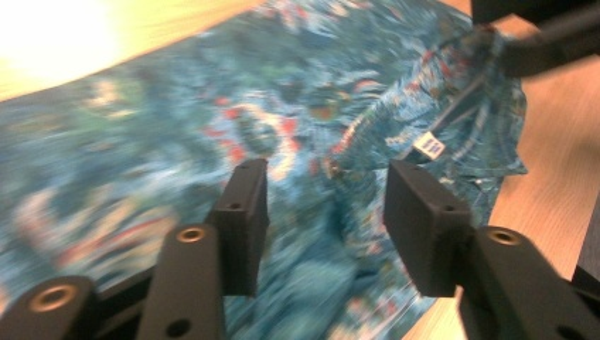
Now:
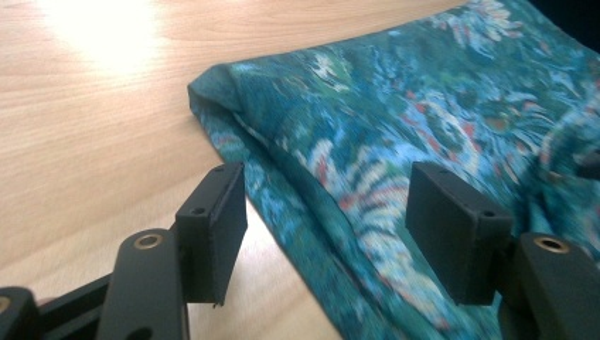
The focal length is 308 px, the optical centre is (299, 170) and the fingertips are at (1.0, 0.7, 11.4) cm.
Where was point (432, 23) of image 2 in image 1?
[254, 13]
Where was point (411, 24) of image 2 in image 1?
[228, 20]
